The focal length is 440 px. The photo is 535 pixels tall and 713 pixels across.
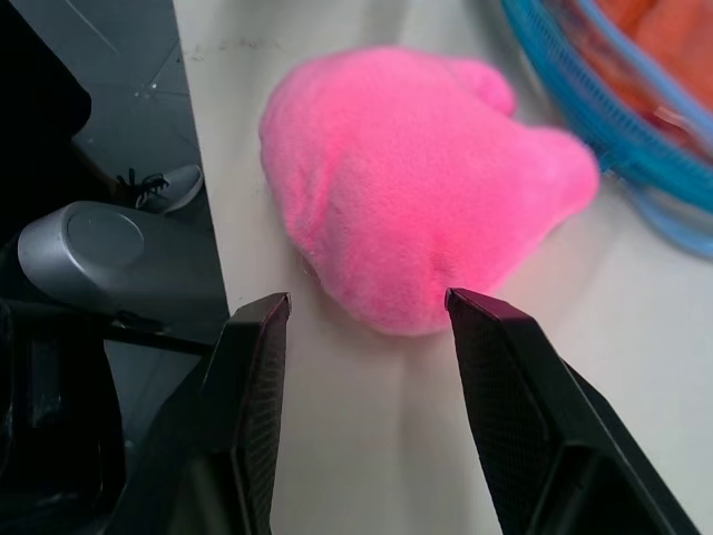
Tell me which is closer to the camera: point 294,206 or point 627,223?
point 294,206

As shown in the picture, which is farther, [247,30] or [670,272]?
[247,30]

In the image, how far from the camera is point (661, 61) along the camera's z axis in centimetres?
13.7

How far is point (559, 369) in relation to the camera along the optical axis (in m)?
0.066

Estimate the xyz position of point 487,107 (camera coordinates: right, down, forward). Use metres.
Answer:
(0.038, -0.044, 0.122)

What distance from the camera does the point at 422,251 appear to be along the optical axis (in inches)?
4.22

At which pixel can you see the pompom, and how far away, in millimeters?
[418,185], 111 millimeters

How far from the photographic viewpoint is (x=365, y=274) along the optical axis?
0.349 ft

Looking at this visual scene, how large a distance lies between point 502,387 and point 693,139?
10.7 cm

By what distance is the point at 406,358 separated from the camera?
0.147 metres

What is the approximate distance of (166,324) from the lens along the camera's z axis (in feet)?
1.310

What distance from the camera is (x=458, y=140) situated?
0.113 m

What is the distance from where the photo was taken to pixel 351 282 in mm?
108

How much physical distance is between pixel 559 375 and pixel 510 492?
0.069ft

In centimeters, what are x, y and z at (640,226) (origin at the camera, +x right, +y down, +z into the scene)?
(10.7, -1.5, 16.1)

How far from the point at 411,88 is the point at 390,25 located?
0.119 meters

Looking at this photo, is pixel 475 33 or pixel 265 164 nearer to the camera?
pixel 265 164

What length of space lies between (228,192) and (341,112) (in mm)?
90
